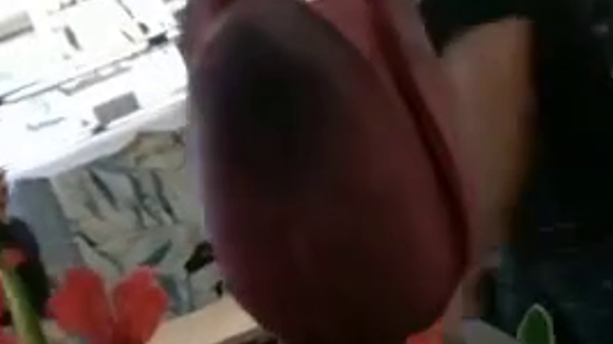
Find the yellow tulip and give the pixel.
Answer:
not visible
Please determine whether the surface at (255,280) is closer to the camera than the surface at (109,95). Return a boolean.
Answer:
true
